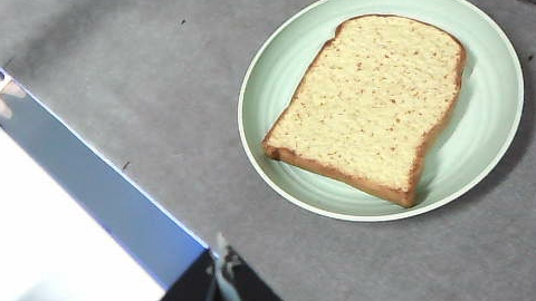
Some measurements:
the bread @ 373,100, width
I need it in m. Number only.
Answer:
0.110
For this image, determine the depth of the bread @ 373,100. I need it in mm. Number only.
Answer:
367
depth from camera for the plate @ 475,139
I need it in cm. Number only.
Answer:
35.0
